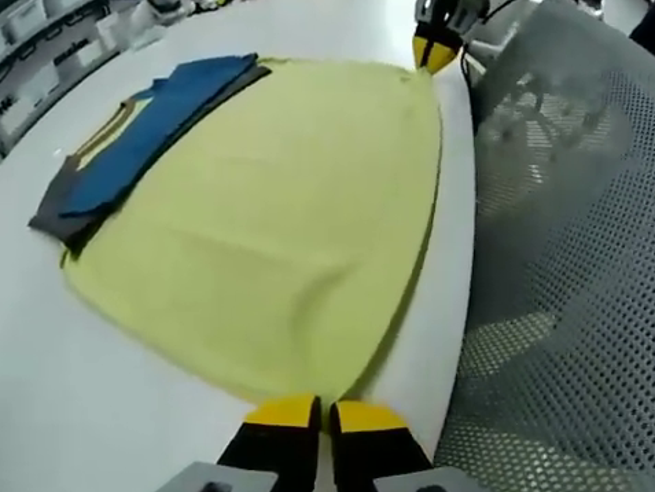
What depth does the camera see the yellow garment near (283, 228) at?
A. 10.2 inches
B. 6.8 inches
B
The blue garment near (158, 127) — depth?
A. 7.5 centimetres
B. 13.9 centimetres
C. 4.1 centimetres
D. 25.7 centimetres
D
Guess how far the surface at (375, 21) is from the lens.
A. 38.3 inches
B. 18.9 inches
B
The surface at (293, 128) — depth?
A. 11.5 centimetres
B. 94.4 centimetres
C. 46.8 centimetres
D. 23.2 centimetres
D
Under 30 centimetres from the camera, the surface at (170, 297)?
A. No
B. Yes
B
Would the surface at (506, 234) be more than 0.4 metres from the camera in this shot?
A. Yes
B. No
B
